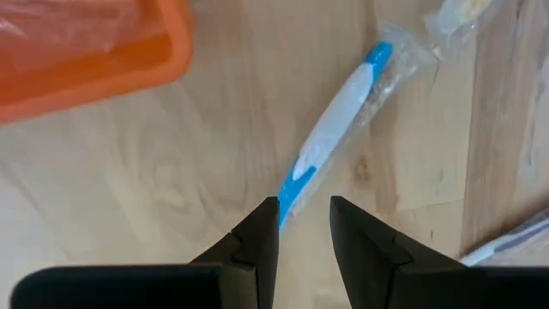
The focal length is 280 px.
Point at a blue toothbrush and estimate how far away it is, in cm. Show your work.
Position in the image: (333, 137)
Opposite edges: (316, 122), (341, 139)
Size in the image = √((341 − 316)² + (139 − 122)²) = 30 px
True size ≈ 1.5 cm
Depth = focal length × true size / size in the image = 280 × 1.5 / 30 = 14.0 cm
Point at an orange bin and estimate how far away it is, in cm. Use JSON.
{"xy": [93, 48], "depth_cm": 11.5}
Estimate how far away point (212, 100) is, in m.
0.129
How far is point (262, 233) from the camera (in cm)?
7.4
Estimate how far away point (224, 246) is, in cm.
6.7
